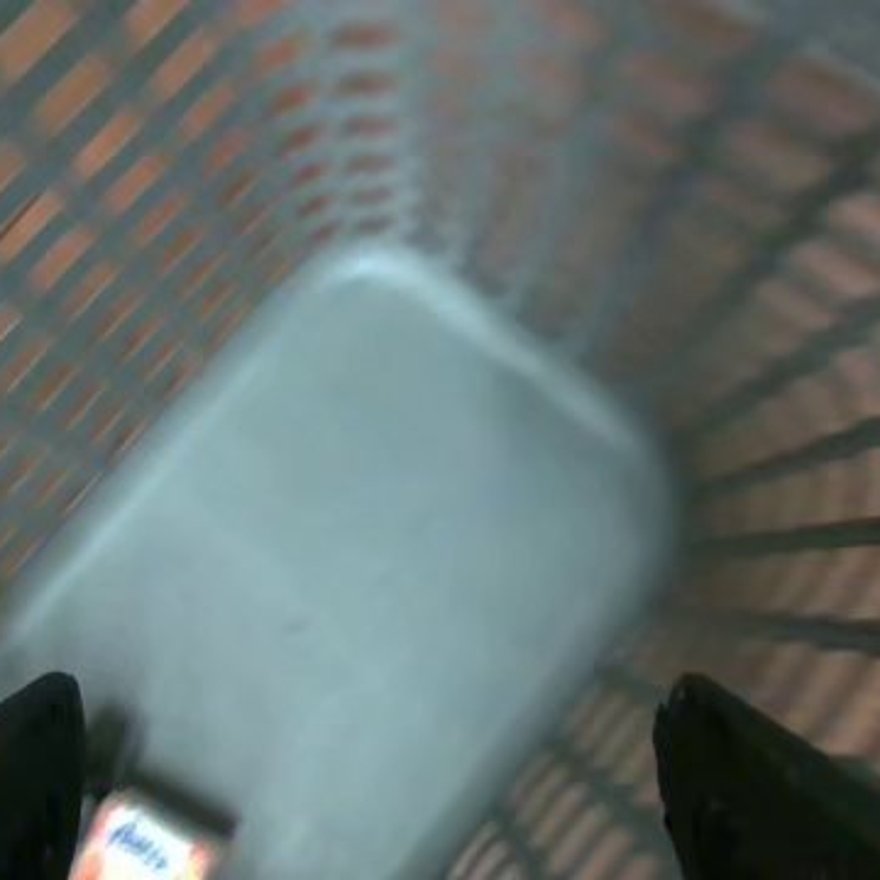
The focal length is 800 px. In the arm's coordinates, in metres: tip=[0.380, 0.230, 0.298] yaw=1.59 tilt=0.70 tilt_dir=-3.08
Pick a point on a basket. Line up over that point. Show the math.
Basket: at (849, 512)
Spot straight below the gripper: (384, 662)
Gap right in the picture ≈ 0.148 m
Gap up in the picture ≈ 0.049 m
Picture right, in the arm's axes = (cos(yaw), sin(yaw)) = (cos(1.59), sin(1.59)) = (-0.019, 1.000)
Picture up, in the arm's axes = (-sin(yaw), cos(yaw)) = (-1.000, -0.019)
Move = gap right × picture right + gap up × picture up = 0.148 × (-0.019, 1.000) + 0.049 × (-1.000, -0.019) = (-0.052, 0.147) m
Target = tip + move = (0.380, 0.230) + (-0.052, 0.147) = (0.328, 0.377) m
Distance to move = √((-0.052)² + 0.147²) = 0.156 m
Lined up already (within 0.02 m)? 0.156 ≥ 0.02, so no
